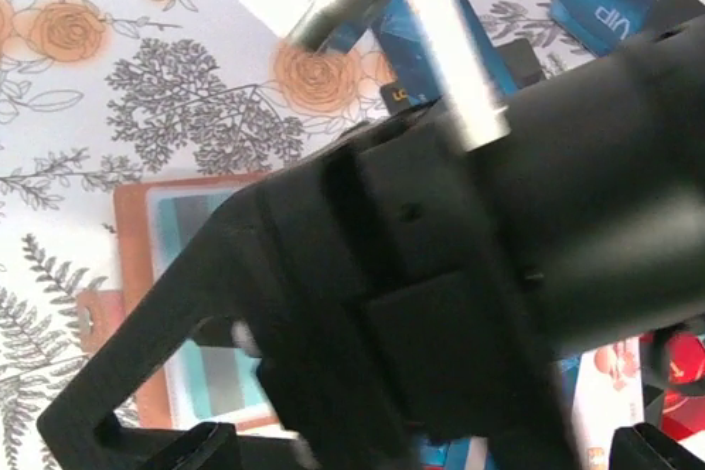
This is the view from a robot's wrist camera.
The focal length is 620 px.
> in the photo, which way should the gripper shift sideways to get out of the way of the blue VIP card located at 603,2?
left
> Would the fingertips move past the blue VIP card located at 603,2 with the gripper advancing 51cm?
yes
